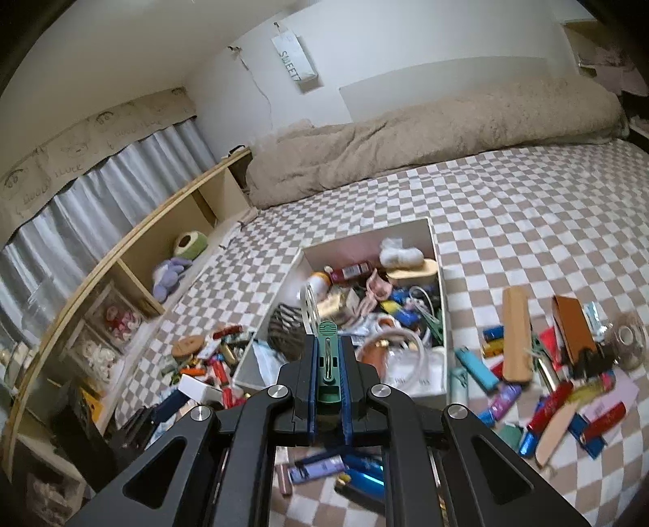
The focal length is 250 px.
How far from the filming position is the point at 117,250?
0.57m

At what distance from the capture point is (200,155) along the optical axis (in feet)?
4.09

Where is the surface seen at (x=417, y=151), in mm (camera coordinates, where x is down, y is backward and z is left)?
(-490, -826, -347)

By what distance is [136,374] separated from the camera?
1.786ft

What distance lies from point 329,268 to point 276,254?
0.991 ft

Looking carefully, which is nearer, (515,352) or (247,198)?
(515,352)

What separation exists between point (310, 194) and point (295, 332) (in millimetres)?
833

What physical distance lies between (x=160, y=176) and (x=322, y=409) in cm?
138.5

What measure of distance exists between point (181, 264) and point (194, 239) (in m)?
0.13

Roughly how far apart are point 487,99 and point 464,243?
72.5cm

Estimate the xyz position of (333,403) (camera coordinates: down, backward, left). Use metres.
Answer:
(0.050, -0.092, -0.003)

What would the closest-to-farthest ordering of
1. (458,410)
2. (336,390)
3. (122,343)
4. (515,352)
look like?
1. (458,410)
2. (336,390)
3. (515,352)
4. (122,343)

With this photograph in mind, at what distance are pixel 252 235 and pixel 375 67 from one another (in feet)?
3.23

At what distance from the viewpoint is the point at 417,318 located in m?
0.33

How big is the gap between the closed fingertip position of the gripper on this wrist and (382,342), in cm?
18.7

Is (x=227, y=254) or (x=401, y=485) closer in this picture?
(x=401, y=485)

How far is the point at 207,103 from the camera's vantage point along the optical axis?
111.4cm

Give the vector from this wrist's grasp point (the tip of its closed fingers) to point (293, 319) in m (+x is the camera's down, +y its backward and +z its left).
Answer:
(0.025, -0.242, 0.051)

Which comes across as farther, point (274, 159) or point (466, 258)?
point (274, 159)

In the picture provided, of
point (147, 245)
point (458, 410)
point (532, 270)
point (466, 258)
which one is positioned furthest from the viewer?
point (147, 245)

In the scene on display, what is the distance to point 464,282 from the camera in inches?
15.64

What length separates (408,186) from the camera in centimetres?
75.7

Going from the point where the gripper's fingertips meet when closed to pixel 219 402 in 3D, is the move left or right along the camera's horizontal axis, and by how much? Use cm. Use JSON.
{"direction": "left", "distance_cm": 9.1}

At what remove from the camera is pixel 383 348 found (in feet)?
0.96

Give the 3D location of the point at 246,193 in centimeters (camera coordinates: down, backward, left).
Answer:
(-43.2, -117.6, 40.7)

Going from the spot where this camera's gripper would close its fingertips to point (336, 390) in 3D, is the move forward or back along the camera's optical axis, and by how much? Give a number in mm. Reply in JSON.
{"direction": "back", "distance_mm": 32}

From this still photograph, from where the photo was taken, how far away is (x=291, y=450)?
0.29 m
